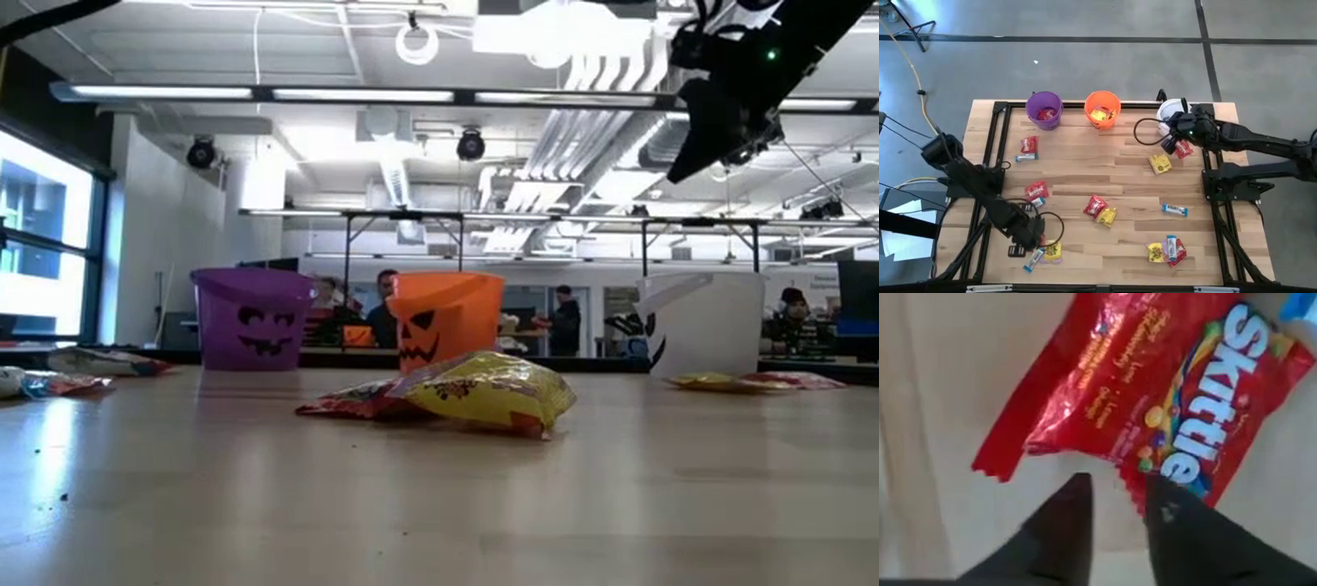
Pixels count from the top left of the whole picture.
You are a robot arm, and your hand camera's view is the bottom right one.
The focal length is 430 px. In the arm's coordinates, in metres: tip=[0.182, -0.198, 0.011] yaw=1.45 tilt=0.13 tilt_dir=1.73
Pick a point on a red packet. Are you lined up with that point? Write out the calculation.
Red packet: pixel (1148, 393)
Spot straight below the gripper: (1118, 483)
Error right in the picture: about 0.008 m
Error up in the picture: about 0.024 m
Picture right, in the arm's axes = (cos(yaw), sin(yaw)) = (cos(1.45), sin(1.45)) = (0.121, 0.993)
Picture up, in the arm's axes = (-sin(yaw), cos(yaw)) = (-0.993, 0.121)
Move = error right * picture right + error up * picture up = 0.008 * (0.121, 0.993) + 0.024 * (-0.993, 0.121) = (-0.023, 0.011) m
Goal = tip + move = (0.182, -0.198) + (-0.023, 0.011) = (0.159, -0.187) m
Length of the move = sqrt((-0.023)^2 + 0.011^2) = 0.025 m
Lined up (within 0.02 m)? 0.025 >= 0.02, so no
